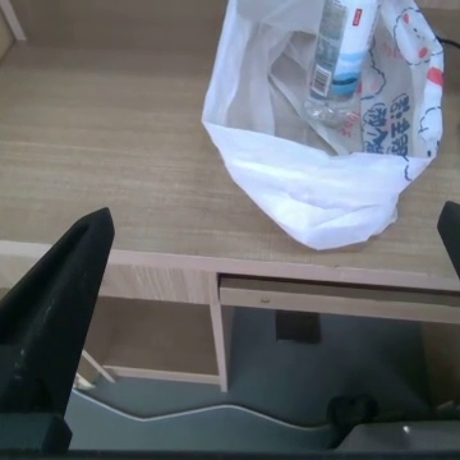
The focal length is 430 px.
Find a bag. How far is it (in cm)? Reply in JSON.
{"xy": [325, 176], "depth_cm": 36.1}
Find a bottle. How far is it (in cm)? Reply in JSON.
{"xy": [339, 45], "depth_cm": 40.9}
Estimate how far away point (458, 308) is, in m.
0.474
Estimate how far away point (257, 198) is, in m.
0.383
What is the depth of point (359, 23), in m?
0.388
